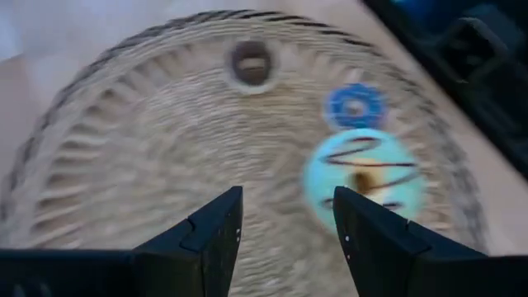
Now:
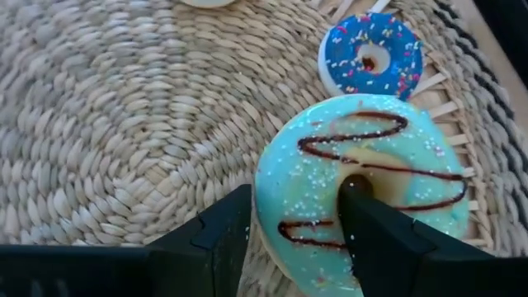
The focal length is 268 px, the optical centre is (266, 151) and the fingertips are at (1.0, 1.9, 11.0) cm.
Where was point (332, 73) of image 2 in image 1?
[334, 119]
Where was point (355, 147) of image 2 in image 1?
[354, 156]
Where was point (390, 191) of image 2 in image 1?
[376, 177]
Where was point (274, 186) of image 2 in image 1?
[314, 183]
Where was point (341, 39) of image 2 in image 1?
[336, 101]
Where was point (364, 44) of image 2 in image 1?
[350, 101]
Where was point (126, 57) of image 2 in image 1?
[217, 128]
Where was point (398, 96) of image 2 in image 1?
[375, 126]
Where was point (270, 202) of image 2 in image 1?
[313, 192]
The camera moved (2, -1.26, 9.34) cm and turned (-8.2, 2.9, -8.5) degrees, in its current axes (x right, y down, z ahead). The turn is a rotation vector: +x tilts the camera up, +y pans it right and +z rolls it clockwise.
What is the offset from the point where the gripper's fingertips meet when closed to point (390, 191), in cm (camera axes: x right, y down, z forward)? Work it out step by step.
Match in image 1: (376, 177)
Lens distortion: small
Corrected for the turn = (376, 177) rotated by (8.2, -2.9, 8.5) degrees = (358, 153)
Parallax in y = 153 - 191 = -38 px
Pixels from centre = 153 - 151 = 2 px
Depth = (focal length * move down - pixels from centre * move ahead) / parallax = (268 * (-1.26) - 2 * 9.34) / (-38) = (-337.68 - 18.68) / (-38) = -356.36 / (-38) = 9.4 cm
Right of the camera = (x - centre x) * depth / focal length = (390 - 266) * 9.4 / 268 = 4.3 cm
Down from the camera = (y - centre y) * depth / focal length = (191 - 151) * 9.4 / 268 = 1.4 cm
From the fingertips = (right, down, depth) - fingertips = (4.3, 1.4, 9.4) - (1.0, 1.9, 11.0) = (3.3, -0.5, -1.6) cm
Between the fingers? maybe
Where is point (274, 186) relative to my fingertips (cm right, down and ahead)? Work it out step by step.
Match in image 1: (314, 183)
Lens distortion: small
Corrected for the turn = (314, 183) rotated by (8.2, -2.9, 8.5) degrees = (297, 150)
Parallax in y = 150 - 186 = -36 px
Pixels from centre = 150 - 151 = -1 px
Depth = (focal length * move down - pixels from centre * move ahead) / parallax = (268 * (-1.26) - (-1) * 9.34) / (-36) = (-337.68 - (-9.34)) / (-36) = -328.34 / (-36) = 9.1 cm
Right of the camera = (x - centre x) * depth / focal length = (274 - 266) * 9.1 / 268 = 0.3 cm
Down from the camera = (y - centre y) * depth / focal length = (186 - 151) * 9.1 / 268 = 1.2 cm
From the fingertips = (right, down, depth) - fingertips = (0.3, 1.2, 9.1) - (1.0, 1.9, 11.0) = (-0.7, -0.7, -1.9) cm
Between the fingers? maybe
